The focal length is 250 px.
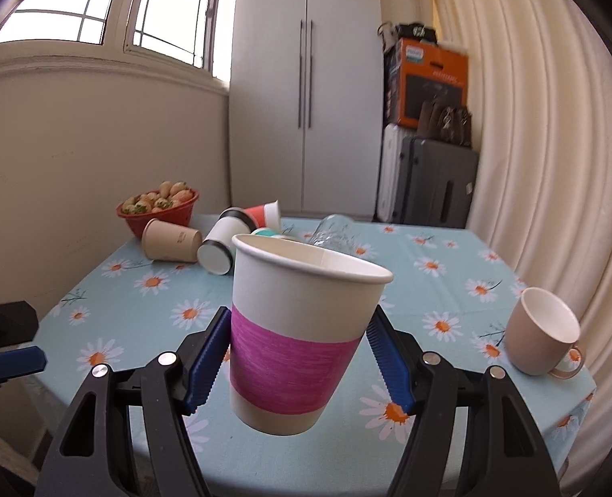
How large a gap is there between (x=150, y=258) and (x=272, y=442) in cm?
33.5

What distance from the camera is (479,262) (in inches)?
15.80

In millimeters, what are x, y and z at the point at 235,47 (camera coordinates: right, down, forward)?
(-461, -1359, 1197)

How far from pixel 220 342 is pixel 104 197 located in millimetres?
803

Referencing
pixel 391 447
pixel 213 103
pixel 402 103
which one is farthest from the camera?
pixel 213 103

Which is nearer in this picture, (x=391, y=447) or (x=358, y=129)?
(x=391, y=447)

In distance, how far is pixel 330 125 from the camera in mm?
1447

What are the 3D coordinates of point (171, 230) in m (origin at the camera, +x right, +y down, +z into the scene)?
(-0.212, -0.028, 0.347)

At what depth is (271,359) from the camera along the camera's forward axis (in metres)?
0.086

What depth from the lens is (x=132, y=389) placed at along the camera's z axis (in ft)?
0.192

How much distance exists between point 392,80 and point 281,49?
732 millimetres

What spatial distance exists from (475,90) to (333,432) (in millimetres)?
1579

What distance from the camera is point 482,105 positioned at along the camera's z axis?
2.913 feet

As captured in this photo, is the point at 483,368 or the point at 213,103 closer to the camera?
the point at 483,368

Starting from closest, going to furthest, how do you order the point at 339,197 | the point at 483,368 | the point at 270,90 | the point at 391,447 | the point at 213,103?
1. the point at 391,447
2. the point at 483,368
3. the point at 213,103
4. the point at 270,90
5. the point at 339,197

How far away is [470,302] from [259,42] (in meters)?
1.774

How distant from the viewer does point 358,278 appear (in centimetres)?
8.1

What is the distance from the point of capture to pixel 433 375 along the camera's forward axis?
0.217 ft

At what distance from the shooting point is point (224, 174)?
159.0cm

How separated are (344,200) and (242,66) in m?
1.182

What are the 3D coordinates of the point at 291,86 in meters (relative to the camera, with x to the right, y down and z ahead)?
(-0.087, -1.040, 1.337)

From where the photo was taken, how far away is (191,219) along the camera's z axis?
20.73 inches

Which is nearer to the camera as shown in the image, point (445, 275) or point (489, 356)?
point (489, 356)
